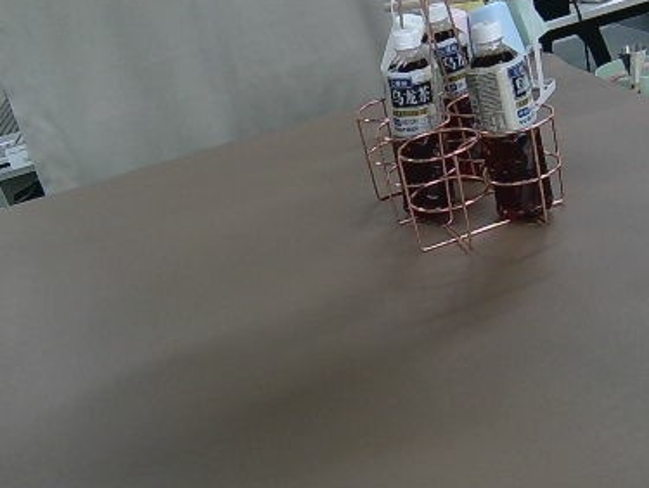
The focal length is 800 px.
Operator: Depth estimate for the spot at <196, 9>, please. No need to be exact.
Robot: About 189 cm
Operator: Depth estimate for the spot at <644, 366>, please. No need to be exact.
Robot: About 60 cm
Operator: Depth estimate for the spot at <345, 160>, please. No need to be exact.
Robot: About 120 cm
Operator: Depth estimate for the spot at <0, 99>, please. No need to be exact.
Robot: About 229 cm
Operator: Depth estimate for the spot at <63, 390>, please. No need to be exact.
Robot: About 81 cm
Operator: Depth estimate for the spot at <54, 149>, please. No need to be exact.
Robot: About 197 cm
